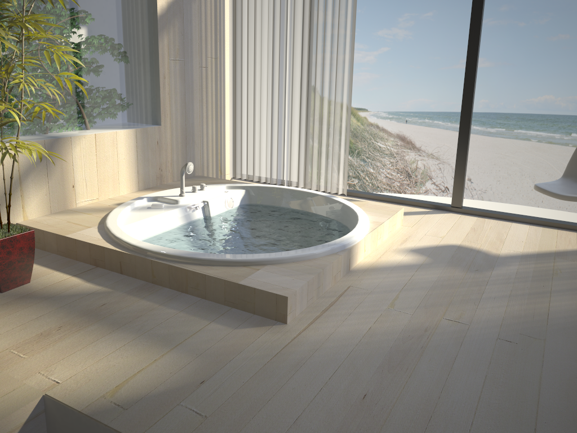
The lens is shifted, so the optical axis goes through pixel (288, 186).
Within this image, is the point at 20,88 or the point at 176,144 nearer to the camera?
the point at 20,88

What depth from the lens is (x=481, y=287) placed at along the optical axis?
249cm

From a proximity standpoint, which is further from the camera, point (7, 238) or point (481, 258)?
point (481, 258)

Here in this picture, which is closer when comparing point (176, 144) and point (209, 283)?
point (209, 283)

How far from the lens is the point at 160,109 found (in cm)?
382

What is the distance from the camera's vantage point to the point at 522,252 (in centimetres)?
300

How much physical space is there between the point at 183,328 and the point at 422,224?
2.03 m

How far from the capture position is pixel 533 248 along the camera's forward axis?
3.07m

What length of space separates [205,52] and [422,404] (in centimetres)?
336

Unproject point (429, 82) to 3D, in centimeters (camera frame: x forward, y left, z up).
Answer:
(1328, -376, 277)

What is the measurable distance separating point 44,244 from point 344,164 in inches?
91.2

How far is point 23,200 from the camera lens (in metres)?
2.93

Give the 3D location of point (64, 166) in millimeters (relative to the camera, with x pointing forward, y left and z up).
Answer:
(3146, 1413, 126)

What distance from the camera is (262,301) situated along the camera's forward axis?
213 centimetres

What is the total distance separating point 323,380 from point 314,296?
600mm

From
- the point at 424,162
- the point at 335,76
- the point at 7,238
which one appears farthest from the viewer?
the point at 424,162

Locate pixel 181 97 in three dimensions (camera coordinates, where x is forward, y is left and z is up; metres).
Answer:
(4.01, 0.86, 0.72)

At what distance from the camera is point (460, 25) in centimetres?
1281

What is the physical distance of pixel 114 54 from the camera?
3.42m

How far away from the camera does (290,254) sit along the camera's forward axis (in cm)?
244

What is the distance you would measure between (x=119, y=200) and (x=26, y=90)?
0.92 metres

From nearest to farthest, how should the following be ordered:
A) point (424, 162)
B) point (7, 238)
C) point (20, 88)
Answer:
point (20, 88) < point (7, 238) < point (424, 162)

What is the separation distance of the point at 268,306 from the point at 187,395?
0.58 m
